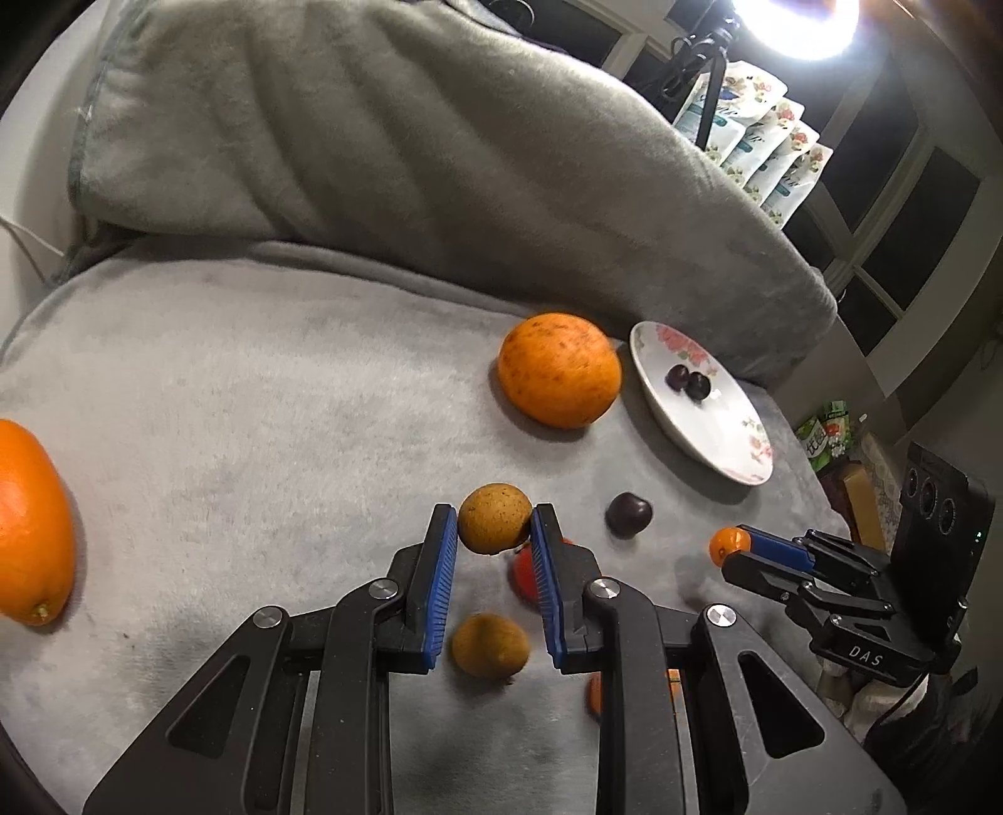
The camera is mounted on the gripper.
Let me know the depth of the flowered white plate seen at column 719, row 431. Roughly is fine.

0.32 m

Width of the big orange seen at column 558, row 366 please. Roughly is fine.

0.07 m

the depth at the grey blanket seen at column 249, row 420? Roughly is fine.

0.15 m

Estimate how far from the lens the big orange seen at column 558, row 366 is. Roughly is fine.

0.20 m

